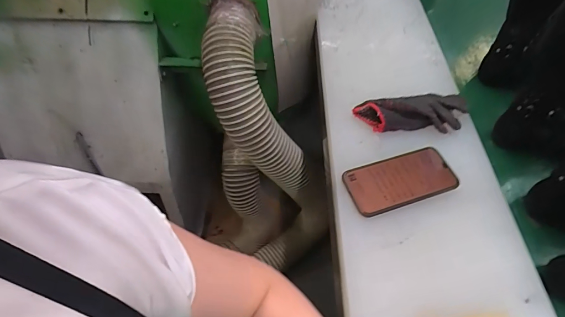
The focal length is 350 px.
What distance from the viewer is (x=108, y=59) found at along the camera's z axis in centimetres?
86.3

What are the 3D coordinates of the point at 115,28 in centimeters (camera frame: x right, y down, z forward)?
(-40.7, -31.7, 85.2)

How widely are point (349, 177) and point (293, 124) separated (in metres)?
0.617

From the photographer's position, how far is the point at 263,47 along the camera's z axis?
2.678 ft

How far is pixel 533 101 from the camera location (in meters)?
0.547

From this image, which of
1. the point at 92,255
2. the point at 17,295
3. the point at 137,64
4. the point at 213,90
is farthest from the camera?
the point at 137,64

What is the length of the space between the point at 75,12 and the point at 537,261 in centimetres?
105.6

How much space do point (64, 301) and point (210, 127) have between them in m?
0.902

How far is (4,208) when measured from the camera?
6.72 inches

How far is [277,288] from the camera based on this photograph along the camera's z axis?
349 mm

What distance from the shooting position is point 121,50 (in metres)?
0.852

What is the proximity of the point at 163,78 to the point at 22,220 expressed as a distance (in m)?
0.840

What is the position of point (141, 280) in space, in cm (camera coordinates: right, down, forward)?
(-8.9, 7.7, 22.1)

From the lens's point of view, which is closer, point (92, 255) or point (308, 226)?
point (92, 255)

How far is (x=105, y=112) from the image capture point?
90.1cm

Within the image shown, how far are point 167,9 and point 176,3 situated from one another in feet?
0.107

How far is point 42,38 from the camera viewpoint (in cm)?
85.7

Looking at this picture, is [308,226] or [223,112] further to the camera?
[308,226]

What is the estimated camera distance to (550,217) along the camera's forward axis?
0.520 m

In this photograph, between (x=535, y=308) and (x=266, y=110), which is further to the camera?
(x=266, y=110)

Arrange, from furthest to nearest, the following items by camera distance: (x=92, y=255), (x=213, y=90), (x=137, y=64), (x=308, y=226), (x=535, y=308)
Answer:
(x=308, y=226), (x=137, y=64), (x=213, y=90), (x=535, y=308), (x=92, y=255)

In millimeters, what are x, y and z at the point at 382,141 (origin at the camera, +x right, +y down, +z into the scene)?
(158, -27, 553)

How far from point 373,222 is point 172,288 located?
1.016 feet
